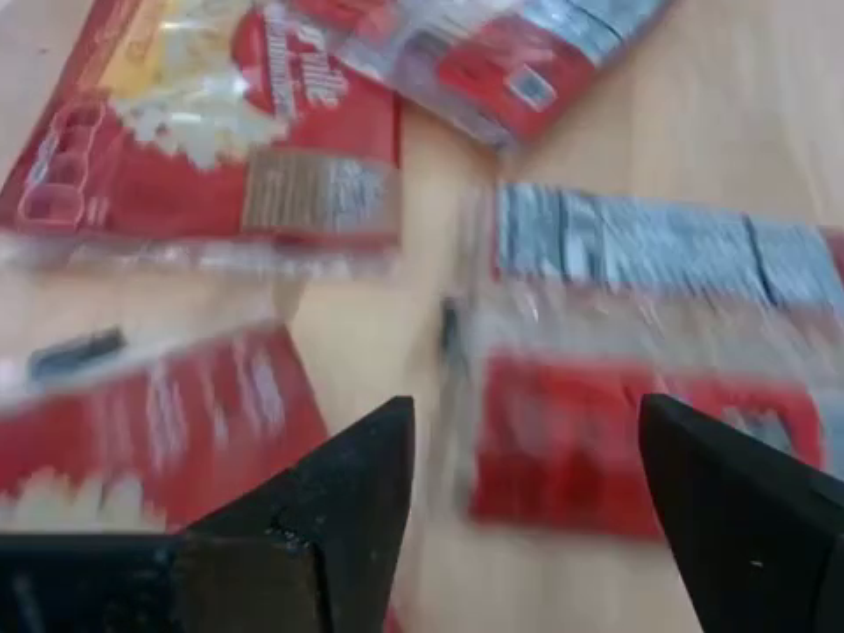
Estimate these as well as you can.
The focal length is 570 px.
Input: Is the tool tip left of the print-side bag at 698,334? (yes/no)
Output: yes
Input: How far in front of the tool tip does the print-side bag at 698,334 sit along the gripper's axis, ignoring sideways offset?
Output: roughly 0.045 metres
